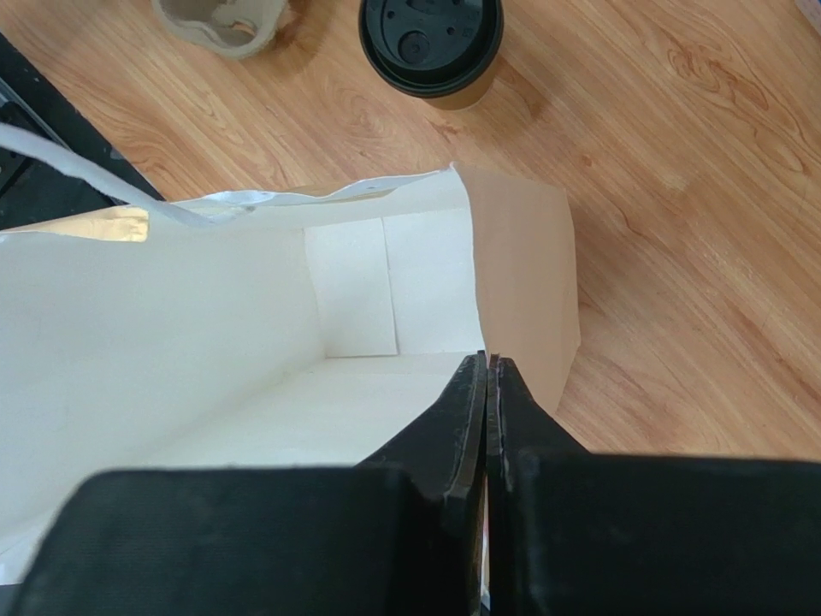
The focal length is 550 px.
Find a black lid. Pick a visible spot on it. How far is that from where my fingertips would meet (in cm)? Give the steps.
Where the fingertips would meet: pixel (484, 369), depth ≈ 14.9 cm
Black lid: pixel (430, 39), depth ≈ 32.4 cm
Forward = object depth − fingertip depth = 32.4 − 14.9 = 17.5 cm
Right of the fingertips ≈ -3.2 cm
Down from the fingertips ≈ -17.4 cm
Distance = √(forward² + right² + down²) = √(17.5² + (-3.2)² + (-17.4)²) = 24.9 cm
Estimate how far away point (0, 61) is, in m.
0.474
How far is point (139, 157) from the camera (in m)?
0.463
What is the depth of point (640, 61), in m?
0.408
